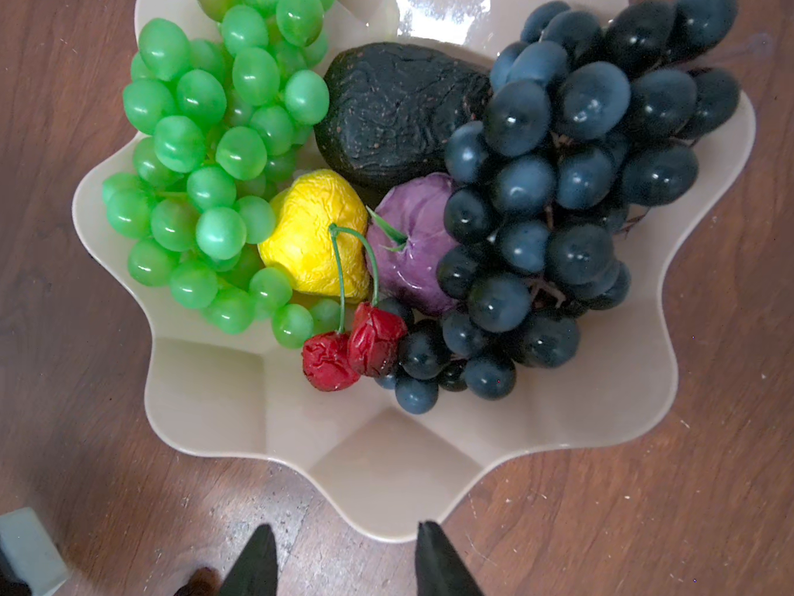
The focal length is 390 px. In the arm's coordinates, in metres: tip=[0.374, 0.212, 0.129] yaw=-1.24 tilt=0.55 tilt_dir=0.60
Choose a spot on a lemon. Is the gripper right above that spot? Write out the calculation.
Lemon: at (320, 200)
Where the gripper would land: (370, 464)
Gap right in the picture ≈ -0.020 m
Gap up in the picture ≈ 0.103 m
Picture right, in the arm's axes = (cos(yaw), sin(yaw)) = (cos(-1.24), sin(-1.24)) = (0.325, -0.946)
Picture up, in the arm's axes = (-sin(yaw), cos(yaw)) = (0.946, 0.325)
Move = gap right × picture right + gap up × picture up = -0.020 × (0.325, -0.946) + 0.103 × (0.946, 0.325) = (0.091, 0.052) m
Goal = tip + move = (0.374, 0.212) + (0.091, 0.052) = (0.465, 0.264) m
Distance to move = √(0.091² + 0.052²) = 0.105 m
Lined up (within 0.02 m)? 0.105 ≥ 0.02, so no
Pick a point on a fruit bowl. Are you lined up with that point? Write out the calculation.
Fruit bowl: at (231, 401)
Where the gripper would land: (370, 464)
Gap right in the picture ≈ -0.062 m
Gap up in the picture ≈ 0.022 m
Picture right, in the arm's axes = (cos(yaw), sin(yaw)) = (cos(-1.24), sin(-1.24)) = (0.325, -0.946)
Picture up, in the arm's axes = (-sin(yaw), cos(yaw)) = (0.946, 0.325)
Move = gap right × picture right + gap up × picture up = -0.062 × (0.325, -0.946) + 0.022 × (0.946, 0.325) = (0.001, 0.066) m
Goal = tip + move = (0.374, 0.212) + (0.001, 0.066) = (0.375, 0.278) m
Distance to move = √(0.001² + 0.066²) = 0.066 m
Lined up (within 0.02 m)? 0.066 ≥ 0.02, so no
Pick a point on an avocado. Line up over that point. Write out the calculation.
Avocado: at (406, 92)
Where the gripper would land: (370, 464)
Gap right in the picture ≈ 0.016 m
Gap up in the picture ≈ 0.140 m
Picture right, in the arm's axes = (cos(yaw), sin(yaw)) = (cos(-1.24), sin(-1.24)) = (0.325, -0.946)
Picture up, in the arm's axes = (-sin(yaw), cos(yaw)) = (0.946, 0.325)
Move = gap right × picture right + gap up × picture up = 0.016 × (0.325, -0.946) + 0.140 × (0.946, 0.325) = (0.138, 0.030) m
Goal = tip + move = (0.374, 0.212) + (0.138, 0.030) = (0.512, 0.242) m
Distance to move = √(0.138² + 0.030²) = 0.141 m
Lined up already (within 0.02 m)? 0.141 ≥ 0.02, so no
